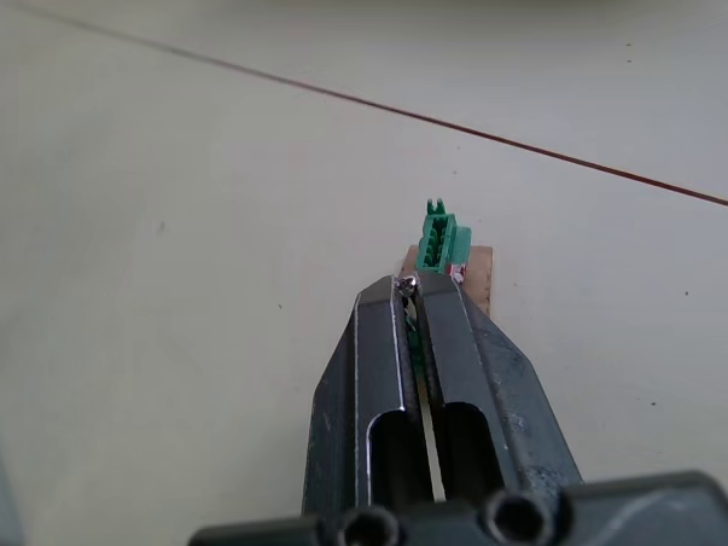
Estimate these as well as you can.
Question: Is the spot at pixel column 517, row 311 nearer the camera than the spot at pixel column 271, row 539, or is it the reverse?
Answer: the spot at pixel column 271, row 539

Question: Compare the spot at pixel column 345, row 358 with the green connector strip located at column 442, row 237: which one is closer to the camera?
Answer: the spot at pixel column 345, row 358

Question: Which is closer to where the photo was taken from, the spot at pixel column 500, row 395 or the spot at pixel column 548, row 335?
Answer: the spot at pixel column 500, row 395

Question: Which lies at a shorter distance from the camera: the spot at pixel column 557, row 297 or the spot at pixel column 473, row 384?
Answer: the spot at pixel column 473, row 384

Question: Now find how far the spot at pixel column 271, row 539 is from the green connector strip located at column 442, row 237.
Answer: 8.7 centimeters

